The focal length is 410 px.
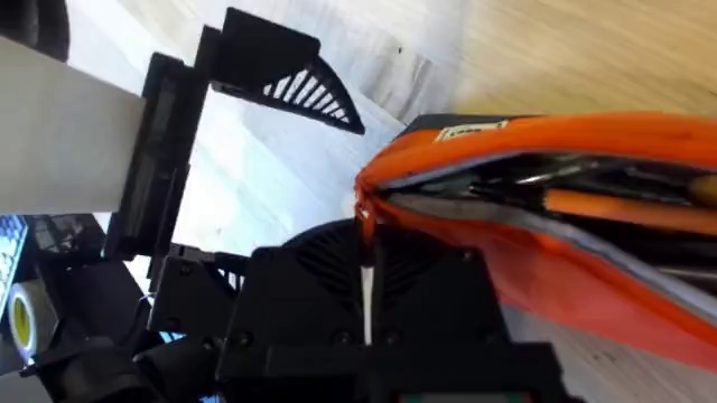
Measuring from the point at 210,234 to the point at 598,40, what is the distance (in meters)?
0.383

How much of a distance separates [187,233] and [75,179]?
1.009ft

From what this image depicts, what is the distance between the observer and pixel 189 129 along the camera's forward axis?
0.206 meters

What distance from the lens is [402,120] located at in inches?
11.70

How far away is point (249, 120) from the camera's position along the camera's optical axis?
39.0 cm

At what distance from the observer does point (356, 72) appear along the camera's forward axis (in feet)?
1.041

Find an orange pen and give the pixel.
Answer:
(627, 207)

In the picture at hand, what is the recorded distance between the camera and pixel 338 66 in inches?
12.83

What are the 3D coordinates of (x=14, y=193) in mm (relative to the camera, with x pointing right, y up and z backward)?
(-124, 1, -145)

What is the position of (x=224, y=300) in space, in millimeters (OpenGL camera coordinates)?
(-77, -58, -228)

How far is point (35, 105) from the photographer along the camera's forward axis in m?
0.142

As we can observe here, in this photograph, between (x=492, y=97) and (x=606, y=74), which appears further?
(x=492, y=97)

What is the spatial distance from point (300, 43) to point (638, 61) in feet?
0.603

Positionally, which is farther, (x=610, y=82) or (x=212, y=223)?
(x=212, y=223)

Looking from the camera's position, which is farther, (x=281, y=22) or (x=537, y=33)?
(x=281, y=22)

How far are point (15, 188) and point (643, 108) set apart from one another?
285 mm

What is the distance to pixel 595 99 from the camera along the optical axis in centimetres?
22.9

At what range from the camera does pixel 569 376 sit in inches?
9.54
